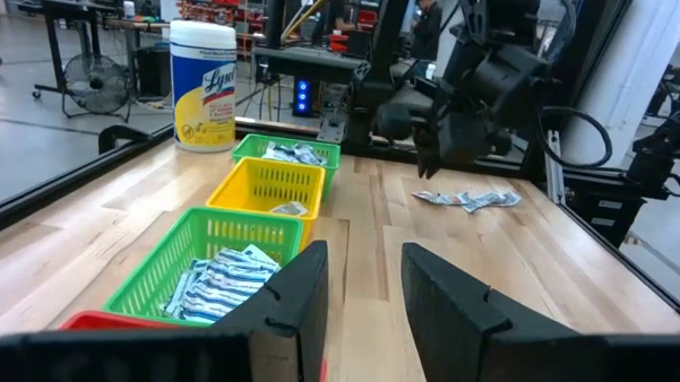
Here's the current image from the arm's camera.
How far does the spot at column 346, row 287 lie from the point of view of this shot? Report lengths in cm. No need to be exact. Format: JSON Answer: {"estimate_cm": 38}
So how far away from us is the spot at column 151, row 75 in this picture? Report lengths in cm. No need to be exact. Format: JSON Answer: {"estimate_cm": 328}
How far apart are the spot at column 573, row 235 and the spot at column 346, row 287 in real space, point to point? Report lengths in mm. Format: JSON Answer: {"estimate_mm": 387}
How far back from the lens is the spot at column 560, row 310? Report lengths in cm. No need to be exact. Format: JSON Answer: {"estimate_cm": 40}
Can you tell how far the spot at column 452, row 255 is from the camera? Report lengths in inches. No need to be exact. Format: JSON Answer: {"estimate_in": 18}
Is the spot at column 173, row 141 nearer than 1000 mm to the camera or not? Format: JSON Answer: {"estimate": true}
